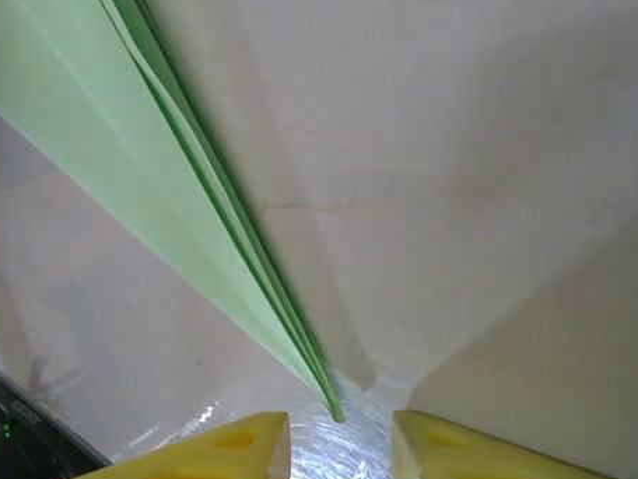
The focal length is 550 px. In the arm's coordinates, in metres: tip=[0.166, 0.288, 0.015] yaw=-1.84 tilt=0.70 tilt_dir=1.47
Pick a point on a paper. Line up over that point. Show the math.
Paper: pixel (51, 31)
Where the gripper would land: (364, 418)
Gap right in the picture ≈ -0.083 m
Gap up in the picture ≈ 0.055 m
Picture right, in the arm's axes = (cos(yaw), sin(yaw)) = (cos(-1.84), sin(-1.84)) = (-0.266, -0.964)
Picture up, in the arm's axes = (-sin(yaw), cos(yaw)) = (0.964, -0.266)
Move = gap right × picture right + gap up × picture up = -0.083 × (-0.266, -0.964) + 0.055 × (0.964, -0.266) = (0.075, 0.065) m
Target = tip + move = (0.166, 0.288) + (0.075, 0.065) = (0.241, 0.353) m
Length of the move = √(0.075² + 0.065²) = 0.099 m
Lined up before the move (within 0.02 m)? 0.099 ≥ 0.02, so no
